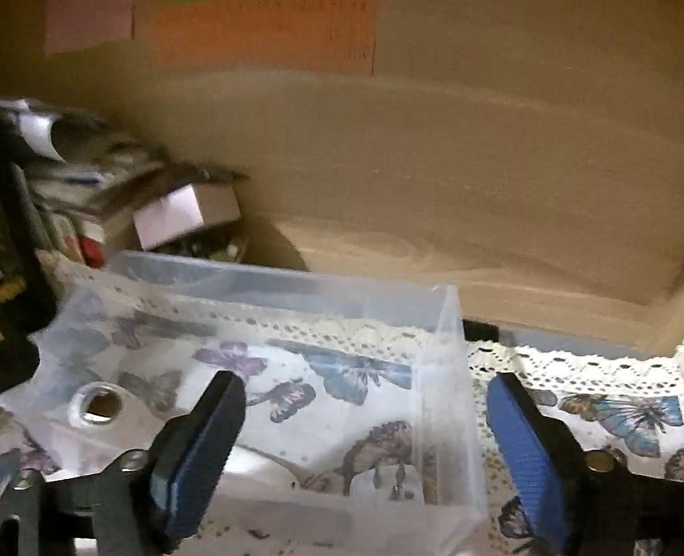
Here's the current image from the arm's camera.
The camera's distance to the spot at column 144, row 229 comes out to 0.320 metres.
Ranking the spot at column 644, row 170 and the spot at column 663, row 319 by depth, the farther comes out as the spot at column 663, row 319.
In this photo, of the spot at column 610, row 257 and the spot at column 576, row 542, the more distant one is the spot at column 610, row 257.
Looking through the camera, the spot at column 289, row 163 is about 0.341 metres away.
